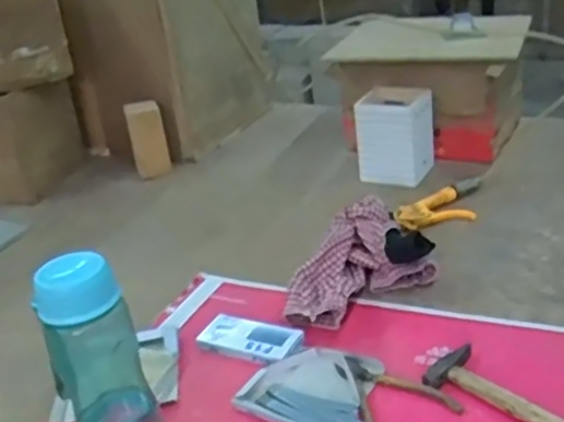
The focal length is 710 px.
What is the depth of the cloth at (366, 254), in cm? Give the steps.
Endpoints: (283, 315), (433, 243)
Actual size ≈ 22.7 cm
Size in pixels = √((433 − 283)² + (315 − 243)²) = 166 px
Distance = focal length × actual size / size in pixels = 710 × 22.7 / 166 = 97.1 cm
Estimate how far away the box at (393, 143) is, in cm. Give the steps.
Endpoints: (393, 86), (393, 185)
Actual size ≈ 17.5 cm
Size in pixels = 185 − 86 = 99 px
Distance = focal length × actual size / size in pixels = 710 × 17.5 / 99 = 125.5 cm
